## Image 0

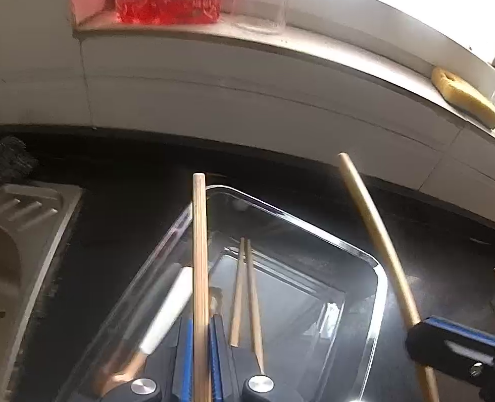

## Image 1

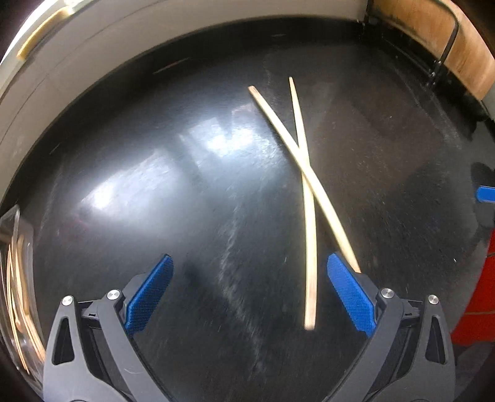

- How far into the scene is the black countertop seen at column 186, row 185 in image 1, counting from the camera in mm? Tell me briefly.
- 147 mm.
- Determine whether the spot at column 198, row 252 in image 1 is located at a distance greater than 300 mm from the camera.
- Nope.
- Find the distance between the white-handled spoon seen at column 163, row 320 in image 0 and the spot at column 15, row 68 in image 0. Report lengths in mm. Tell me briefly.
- Just about 346 mm.
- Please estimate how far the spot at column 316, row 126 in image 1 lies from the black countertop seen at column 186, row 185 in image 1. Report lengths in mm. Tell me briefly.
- Around 128 mm.
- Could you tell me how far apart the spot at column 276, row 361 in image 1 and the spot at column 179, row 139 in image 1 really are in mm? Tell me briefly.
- roughly 201 mm
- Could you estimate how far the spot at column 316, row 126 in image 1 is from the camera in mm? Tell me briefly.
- Around 159 mm.
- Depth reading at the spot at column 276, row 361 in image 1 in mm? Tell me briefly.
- Depth: 97 mm.
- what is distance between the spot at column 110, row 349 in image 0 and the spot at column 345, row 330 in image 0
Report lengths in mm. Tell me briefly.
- Around 225 mm.
